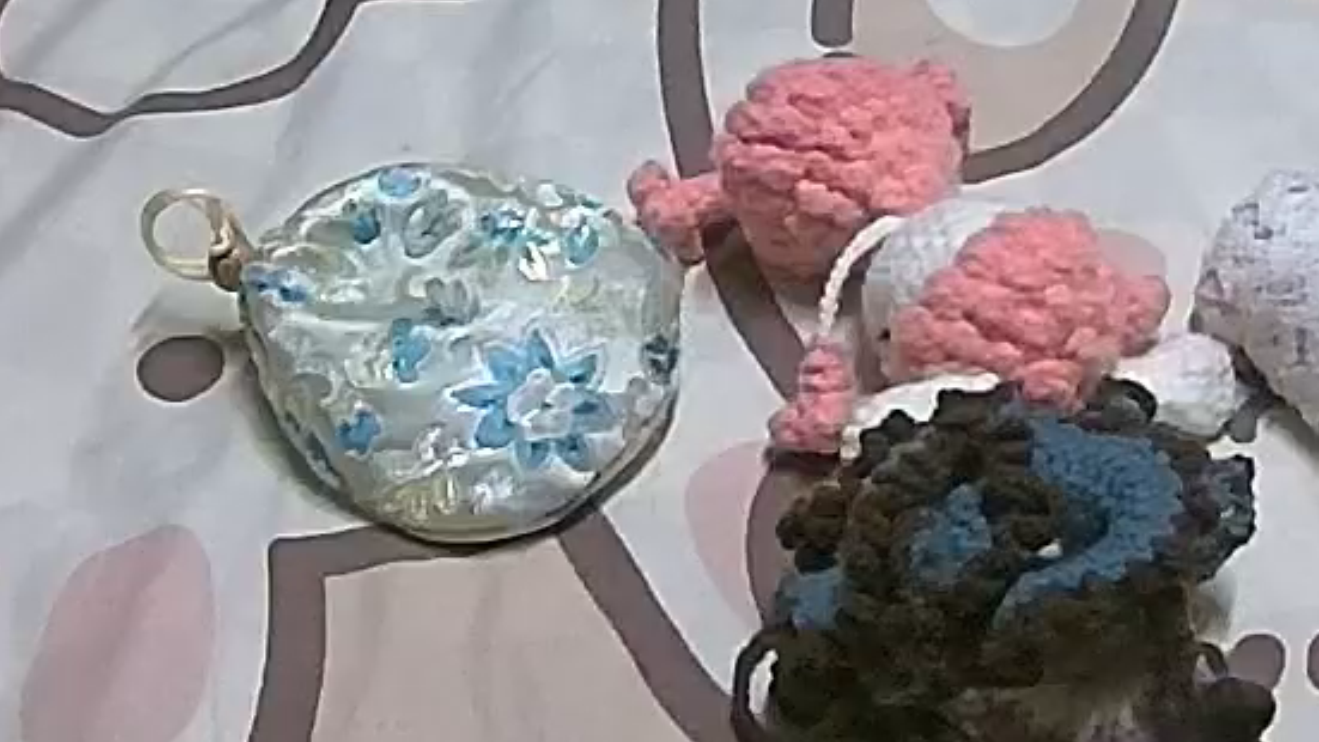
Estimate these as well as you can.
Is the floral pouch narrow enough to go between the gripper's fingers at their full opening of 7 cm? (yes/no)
No

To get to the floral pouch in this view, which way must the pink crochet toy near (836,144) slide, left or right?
Left

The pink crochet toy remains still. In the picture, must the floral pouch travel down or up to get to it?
Up

